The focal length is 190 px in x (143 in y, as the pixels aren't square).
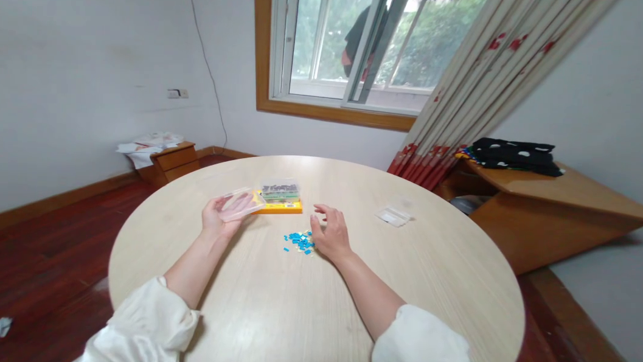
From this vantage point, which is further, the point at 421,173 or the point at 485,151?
the point at 421,173

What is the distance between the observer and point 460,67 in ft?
4.666

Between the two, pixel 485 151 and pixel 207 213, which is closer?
pixel 207 213

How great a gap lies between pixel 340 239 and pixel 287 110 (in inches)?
77.69

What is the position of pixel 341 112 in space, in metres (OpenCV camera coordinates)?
(0.148, -0.765, 1.817)

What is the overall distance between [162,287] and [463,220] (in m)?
0.676

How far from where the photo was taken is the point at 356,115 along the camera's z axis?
1.832 meters

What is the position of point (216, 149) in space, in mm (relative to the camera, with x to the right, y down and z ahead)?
(-1347, -531, 2363)

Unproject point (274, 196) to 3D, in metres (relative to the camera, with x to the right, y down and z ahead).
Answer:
(-0.117, 0.050, 0.460)

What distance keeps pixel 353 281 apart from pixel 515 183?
1.233m

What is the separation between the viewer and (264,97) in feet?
6.054

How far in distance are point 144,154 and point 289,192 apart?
4.856ft

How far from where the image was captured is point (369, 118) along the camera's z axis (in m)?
1.861

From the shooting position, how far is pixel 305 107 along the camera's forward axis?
185.1 cm

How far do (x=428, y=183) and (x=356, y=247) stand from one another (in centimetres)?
171.5

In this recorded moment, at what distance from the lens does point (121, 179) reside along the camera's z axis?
4.877 ft

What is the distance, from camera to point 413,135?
1666mm

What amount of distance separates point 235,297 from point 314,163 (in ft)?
2.181

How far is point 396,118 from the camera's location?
71.74 inches

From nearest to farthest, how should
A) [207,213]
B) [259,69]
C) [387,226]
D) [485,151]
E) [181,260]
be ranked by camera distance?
1. [181,260]
2. [207,213]
3. [387,226]
4. [485,151]
5. [259,69]

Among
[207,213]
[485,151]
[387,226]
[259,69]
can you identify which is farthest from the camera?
[259,69]

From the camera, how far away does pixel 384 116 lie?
1835 mm
